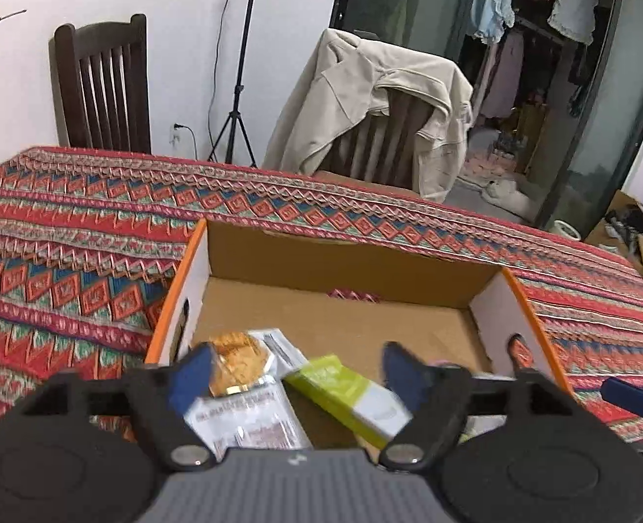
pixel 52,403 range from camera:
69 mm
pixel 576,50 camera distance:
2518 mm
front-most of pixel 314,161, pixel 504,323:
pixel 504,323
pixel 576,50–pixel 52,403 distance:
4165 mm
depth of pixel 32,215:
374 mm
depth reading for pixel 270,37:
1453 mm
pixel 525,63 range from camera:
2748 mm
